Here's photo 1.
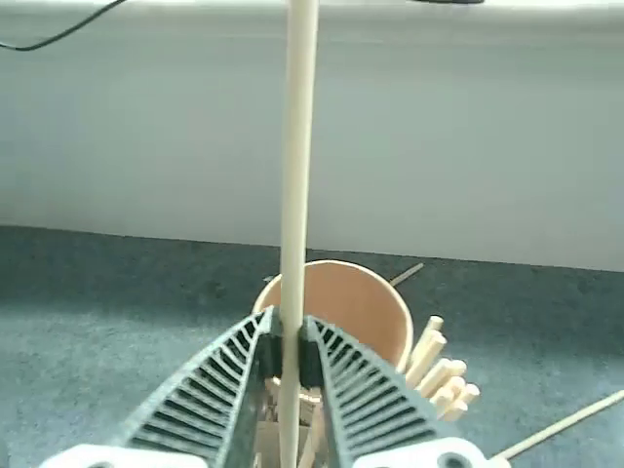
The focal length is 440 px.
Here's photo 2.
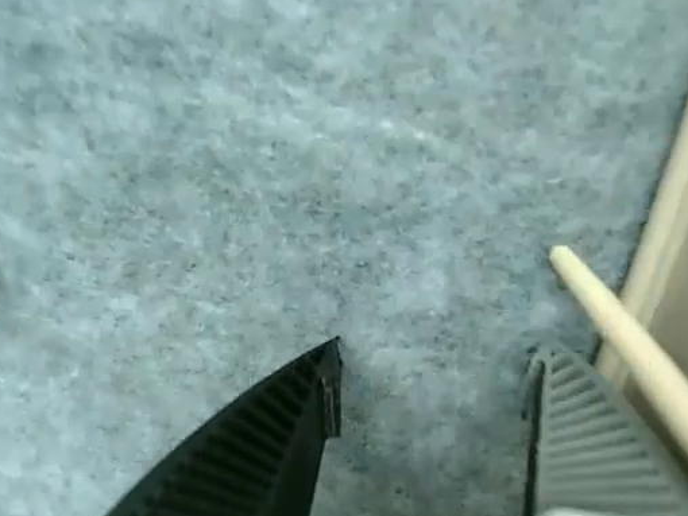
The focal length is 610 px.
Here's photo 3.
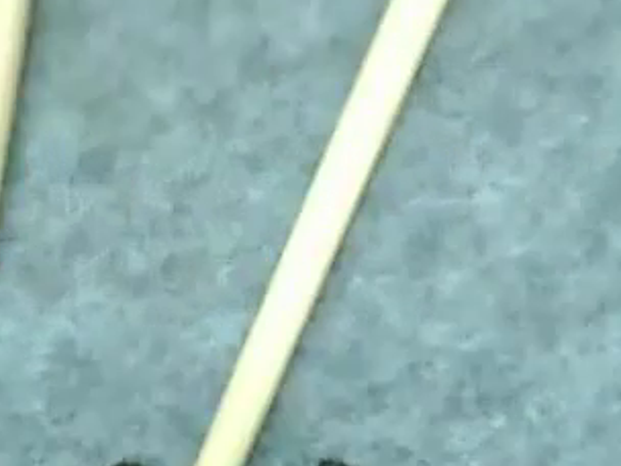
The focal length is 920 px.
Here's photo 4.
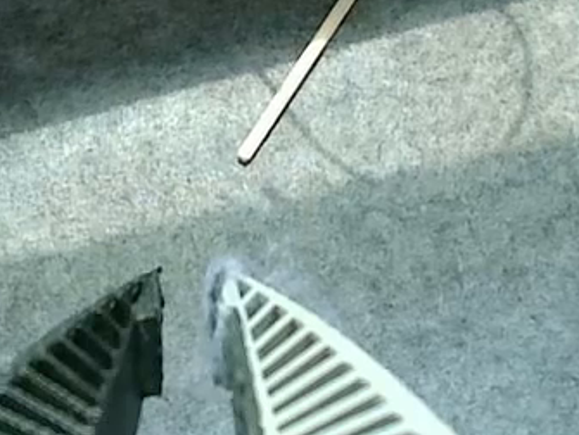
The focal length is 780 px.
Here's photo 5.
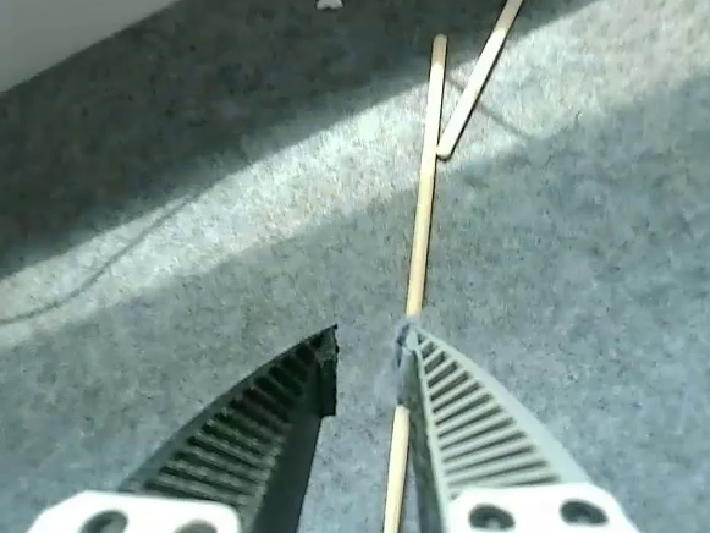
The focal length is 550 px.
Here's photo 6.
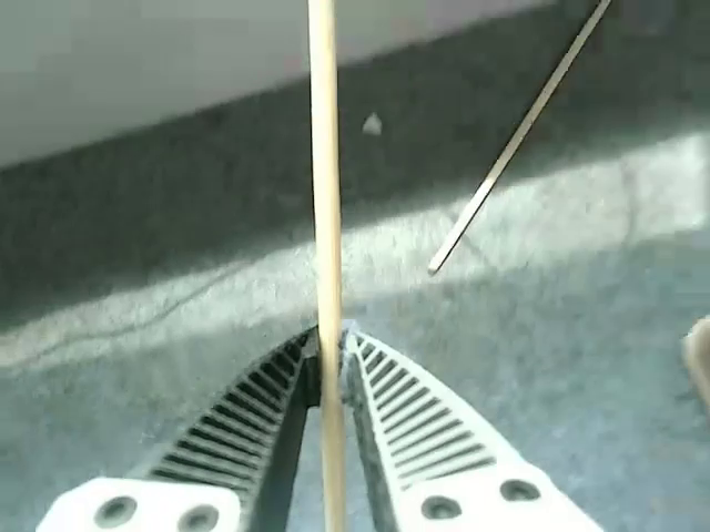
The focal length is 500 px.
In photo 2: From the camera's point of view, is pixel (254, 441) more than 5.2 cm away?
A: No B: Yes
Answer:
B
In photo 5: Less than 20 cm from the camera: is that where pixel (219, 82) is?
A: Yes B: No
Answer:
B
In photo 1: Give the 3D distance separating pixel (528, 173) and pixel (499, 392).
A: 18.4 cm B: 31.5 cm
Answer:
A
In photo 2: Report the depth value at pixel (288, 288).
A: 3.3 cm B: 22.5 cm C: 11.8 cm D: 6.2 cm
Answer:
C
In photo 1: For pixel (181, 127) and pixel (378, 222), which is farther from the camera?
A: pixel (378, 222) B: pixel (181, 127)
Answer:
A
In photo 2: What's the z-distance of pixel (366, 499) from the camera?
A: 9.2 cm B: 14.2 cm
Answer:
B
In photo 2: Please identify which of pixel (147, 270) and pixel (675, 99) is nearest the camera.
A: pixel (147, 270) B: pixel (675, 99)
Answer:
B
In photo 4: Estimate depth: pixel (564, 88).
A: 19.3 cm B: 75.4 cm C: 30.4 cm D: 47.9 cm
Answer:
C
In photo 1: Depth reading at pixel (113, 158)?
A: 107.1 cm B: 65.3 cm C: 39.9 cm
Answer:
C
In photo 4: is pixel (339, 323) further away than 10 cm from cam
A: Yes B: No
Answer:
A
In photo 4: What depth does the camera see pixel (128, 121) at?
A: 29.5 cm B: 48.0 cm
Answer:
A
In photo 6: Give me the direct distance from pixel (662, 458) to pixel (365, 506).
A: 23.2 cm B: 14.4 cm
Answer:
B
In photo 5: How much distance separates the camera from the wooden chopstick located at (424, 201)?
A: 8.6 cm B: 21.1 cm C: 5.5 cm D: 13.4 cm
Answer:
B
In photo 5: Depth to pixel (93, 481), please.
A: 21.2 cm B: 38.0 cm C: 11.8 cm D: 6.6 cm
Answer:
A
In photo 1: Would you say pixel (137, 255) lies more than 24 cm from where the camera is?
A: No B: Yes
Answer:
B
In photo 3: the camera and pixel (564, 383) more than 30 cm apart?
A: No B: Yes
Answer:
A
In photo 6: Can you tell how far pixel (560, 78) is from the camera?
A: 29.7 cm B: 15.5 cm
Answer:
A
